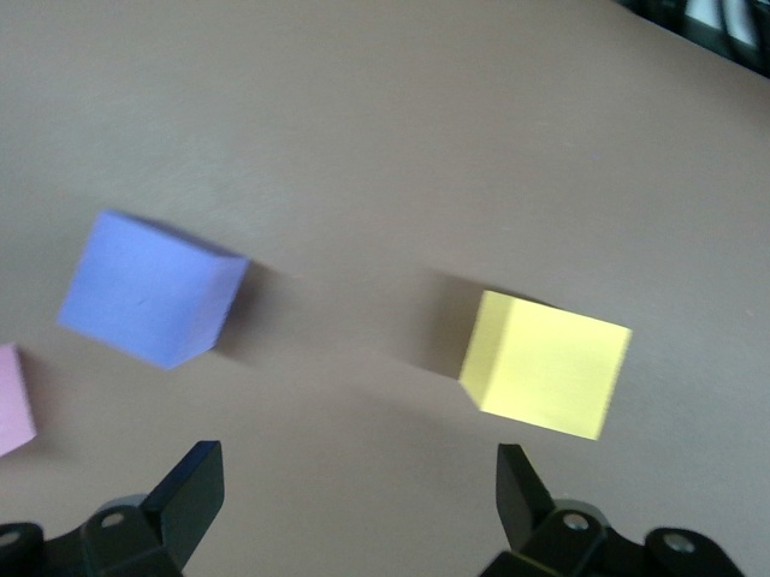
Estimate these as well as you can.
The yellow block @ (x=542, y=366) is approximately 0.08 m in width.
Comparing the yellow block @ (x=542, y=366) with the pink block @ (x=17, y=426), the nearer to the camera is the yellow block.
